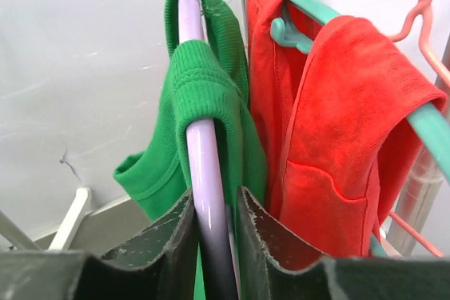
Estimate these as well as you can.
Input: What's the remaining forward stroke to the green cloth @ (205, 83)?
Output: About 1.1 inches.
